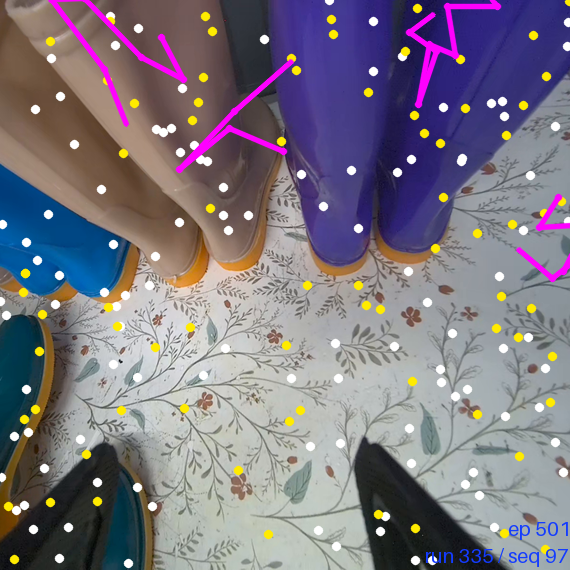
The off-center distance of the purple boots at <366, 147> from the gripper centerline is 7.0 cm to the right.
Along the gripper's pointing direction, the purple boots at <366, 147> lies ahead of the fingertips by 13.1 cm.
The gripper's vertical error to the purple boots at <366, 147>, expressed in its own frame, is 7.0 cm up.
